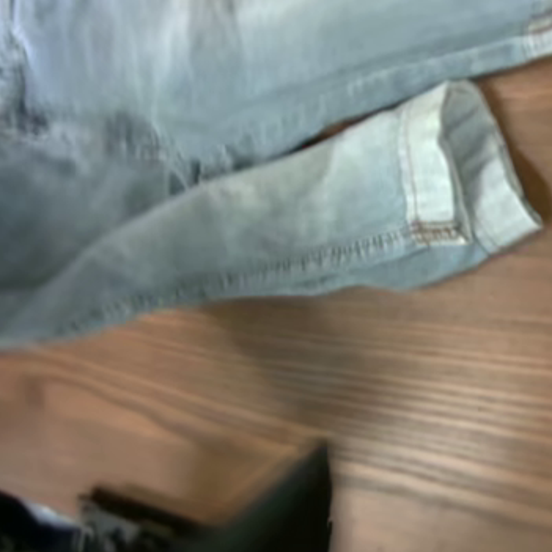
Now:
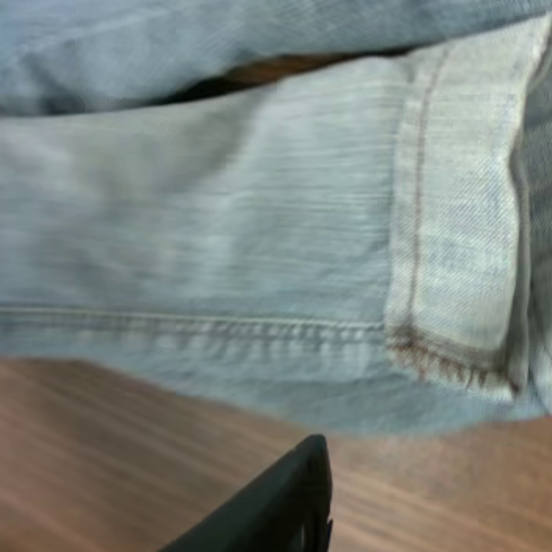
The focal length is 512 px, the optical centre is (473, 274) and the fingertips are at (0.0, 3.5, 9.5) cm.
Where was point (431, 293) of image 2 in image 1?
[423, 204]
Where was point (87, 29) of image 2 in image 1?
[254, 127]
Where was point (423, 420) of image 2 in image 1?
[436, 276]
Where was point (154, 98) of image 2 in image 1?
[286, 151]
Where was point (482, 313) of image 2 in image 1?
[443, 205]
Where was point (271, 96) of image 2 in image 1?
[340, 139]
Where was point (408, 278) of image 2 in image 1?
[413, 200]
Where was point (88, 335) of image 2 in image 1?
[273, 273]
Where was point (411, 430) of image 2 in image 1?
[429, 279]
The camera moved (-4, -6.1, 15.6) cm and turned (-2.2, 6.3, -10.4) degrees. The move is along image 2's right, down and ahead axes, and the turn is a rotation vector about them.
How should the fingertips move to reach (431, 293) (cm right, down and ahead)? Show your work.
Same point in image 1: (423, 204)
Lens distortion: small
Corrected for the turn = (423, 204) rotated by (2.2, -6.3, 10.4) degrees = (381, 169)
Parallax in y = 169 - 293 = -124 px
Pixels from centre = 169 - 274 = -105 px
Depth = (focal length * move down - pixels from centre * move ahead) / parallax = (512 * (-6.1) - (-105) * 15.6) / (-124) = (-3123.2 - (-1638)) / (-124) = -1485.2 / (-124) = 12.0 cm
Right of the camera = (x - centre x) * depth / focal length = (431 - 473) * 12.0 / 512 = -1.0 cm
Down from the camera = (y - centre y) * depth / focal length = (293 - 274) * 12.0 / 512 = 0.4 cm
Offset = (right, down, depth) - fingertips = (-1.0, 0.4, 12.0) - (0.0, 3.5, 9.5) = (-1.0, -3.1, 2.5) cm
Between the fingers? no
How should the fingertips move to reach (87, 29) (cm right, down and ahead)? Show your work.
Same point in image 1: (254, 127)
Lens distortion: small
Corrected for the turn = (254, 127) rotated by (2.2, -6.3, 10.4) degrees = (215, 52)
Parallax in x = 215 - 87 = 128 px
Pixels from centre = 215 - 473 = -258 px
Depth = (focal length * move right - pixels from centre * move ahead) / parallax = (512 * (-4) - (-258) * 15.6) / 128 = (-2048 - (-4024.8)) / 128 = 1976.8 / 128 = 15.4 cm
Right of the camera ≈ -11.8 cm
Down from the camera ≈ -7.5 cm
Offset = (right, down, depth) - fingertips = (-11.8, -7.5, 15.4) - (0.0, 3.5, 9.5) = (-11.8, -11.0, 5.9) cm
Between the fingers? no
